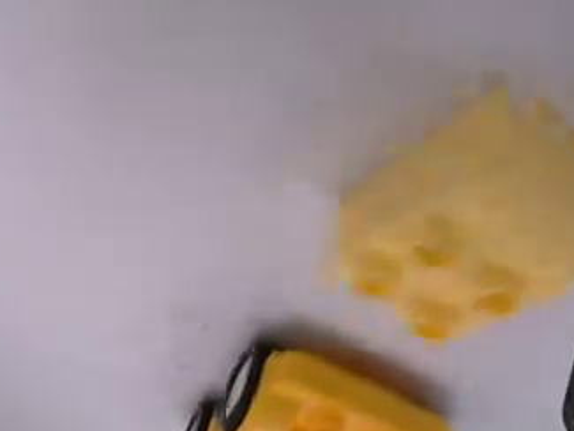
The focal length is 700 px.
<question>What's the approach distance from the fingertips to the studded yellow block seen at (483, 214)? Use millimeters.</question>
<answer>33 mm.</answer>
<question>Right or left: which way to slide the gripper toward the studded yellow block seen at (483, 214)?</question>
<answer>Right.</answer>
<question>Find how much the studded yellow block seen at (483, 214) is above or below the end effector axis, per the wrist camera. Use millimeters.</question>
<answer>Up 7 mm.</answer>
